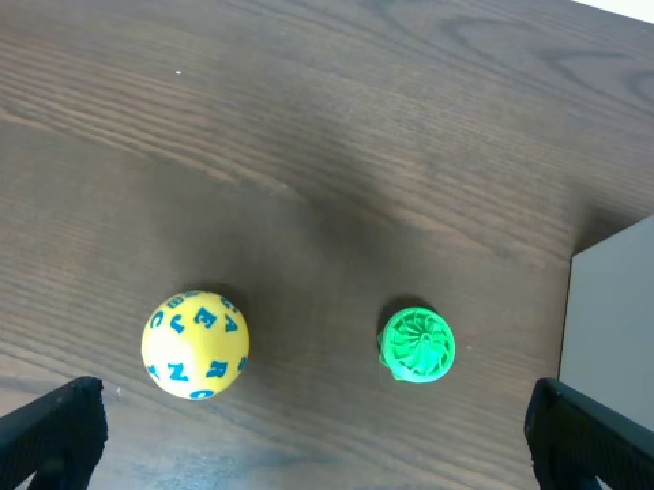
- how wide would u say the yellow lettered ball is
Measure in centimetres. Reply in plain English.
- The real width of the yellow lettered ball is roughly 6.2 cm.
